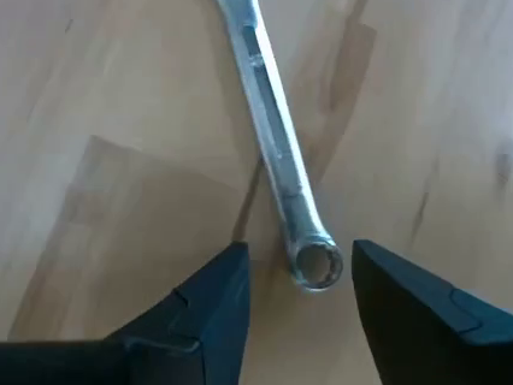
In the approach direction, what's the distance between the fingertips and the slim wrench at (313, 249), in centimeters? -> 0.6 centimeters.
